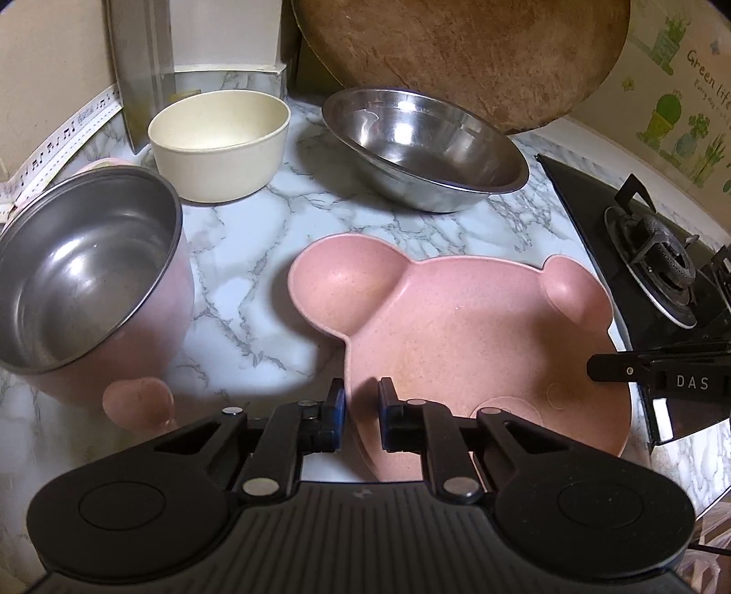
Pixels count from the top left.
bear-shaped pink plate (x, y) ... column 462, row 347
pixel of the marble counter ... column 256, row 293
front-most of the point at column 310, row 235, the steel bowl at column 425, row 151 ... The point at column 310, row 235
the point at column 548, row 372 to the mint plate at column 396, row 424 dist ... No mint plate in view
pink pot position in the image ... column 87, row 283
